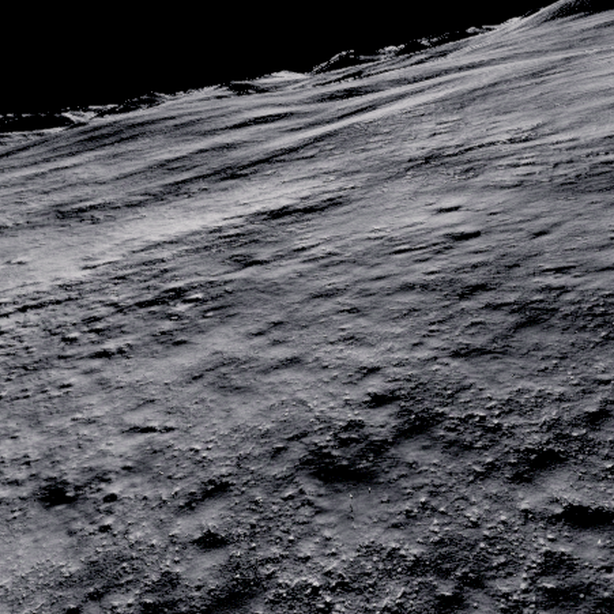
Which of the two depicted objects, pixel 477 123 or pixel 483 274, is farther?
pixel 477 123

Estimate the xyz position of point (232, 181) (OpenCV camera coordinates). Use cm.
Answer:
(-590, -997, 3696)

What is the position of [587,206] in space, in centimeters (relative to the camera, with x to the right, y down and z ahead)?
(903, -321, 1365)

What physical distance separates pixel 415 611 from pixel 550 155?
771 inches

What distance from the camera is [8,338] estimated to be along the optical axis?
1815 centimetres

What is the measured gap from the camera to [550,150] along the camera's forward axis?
64.3 feet

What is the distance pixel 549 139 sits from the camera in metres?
21.1

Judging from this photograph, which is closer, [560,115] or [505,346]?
[505,346]

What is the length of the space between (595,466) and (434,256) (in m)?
8.75

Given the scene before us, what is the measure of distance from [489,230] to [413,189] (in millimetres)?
7290

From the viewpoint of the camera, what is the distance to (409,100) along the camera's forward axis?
163 ft

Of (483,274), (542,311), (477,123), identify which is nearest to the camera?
(542,311)

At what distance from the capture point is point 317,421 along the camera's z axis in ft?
29.2

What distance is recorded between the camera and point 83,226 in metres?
34.7

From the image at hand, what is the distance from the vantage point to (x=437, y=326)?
1068 cm

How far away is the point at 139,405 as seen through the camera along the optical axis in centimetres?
1130

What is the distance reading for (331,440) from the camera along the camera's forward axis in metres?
8.32

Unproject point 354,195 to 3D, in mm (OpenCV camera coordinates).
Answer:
(2594, -5796, 23448)

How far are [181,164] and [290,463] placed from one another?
1888 inches

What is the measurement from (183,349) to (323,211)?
12.0m

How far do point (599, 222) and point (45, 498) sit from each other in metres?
15.8

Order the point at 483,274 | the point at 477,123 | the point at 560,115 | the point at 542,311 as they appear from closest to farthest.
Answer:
the point at 542,311 < the point at 483,274 < the point at 560,115 < the point at 477,123

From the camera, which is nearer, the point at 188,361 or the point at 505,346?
the point at 505,346
